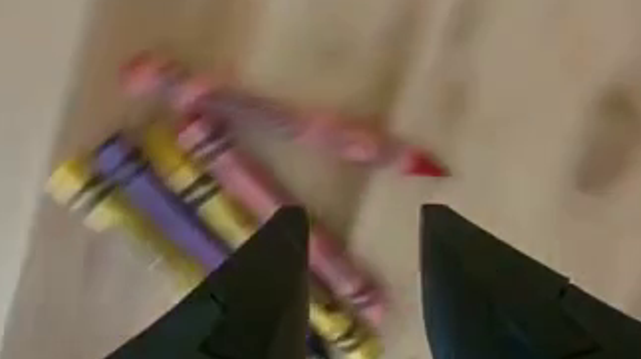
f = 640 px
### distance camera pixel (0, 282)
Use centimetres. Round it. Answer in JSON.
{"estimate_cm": 18}

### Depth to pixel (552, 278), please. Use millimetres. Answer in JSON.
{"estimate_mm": 79}

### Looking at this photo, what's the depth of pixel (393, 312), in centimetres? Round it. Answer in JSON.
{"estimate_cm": 20}

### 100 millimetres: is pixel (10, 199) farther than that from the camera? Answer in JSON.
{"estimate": true}

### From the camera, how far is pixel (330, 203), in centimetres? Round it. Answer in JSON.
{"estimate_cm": 19}

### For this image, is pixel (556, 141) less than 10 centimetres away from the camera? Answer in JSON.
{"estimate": false}

